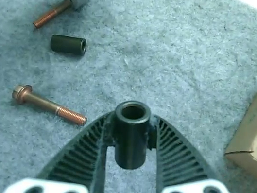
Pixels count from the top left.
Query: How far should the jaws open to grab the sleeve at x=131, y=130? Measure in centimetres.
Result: 2.0
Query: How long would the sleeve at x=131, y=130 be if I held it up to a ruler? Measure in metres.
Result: 0.038
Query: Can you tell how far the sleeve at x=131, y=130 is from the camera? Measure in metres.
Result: 0.109
